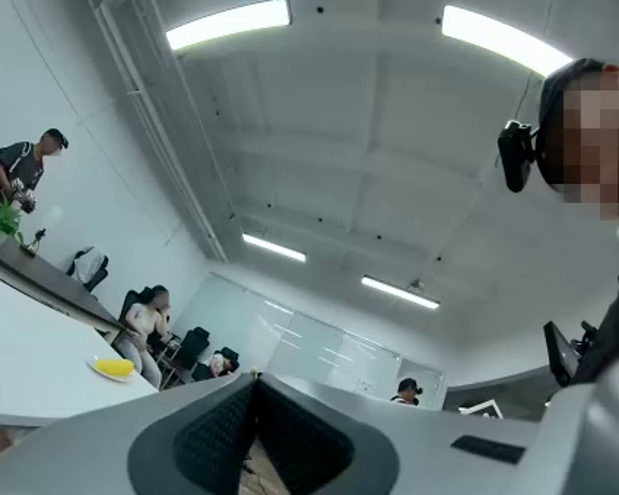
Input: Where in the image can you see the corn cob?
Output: (116, 367)
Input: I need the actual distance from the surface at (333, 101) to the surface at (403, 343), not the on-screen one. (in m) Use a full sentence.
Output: The vector from the surface at (333, 101) to the surface at (403, 343) has a length of 4.25 m.
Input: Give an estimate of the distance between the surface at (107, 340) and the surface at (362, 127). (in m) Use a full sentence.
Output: Measured point to point, the surface at (107, 340) and the surface at (362, 127) are 3.47 m apart.
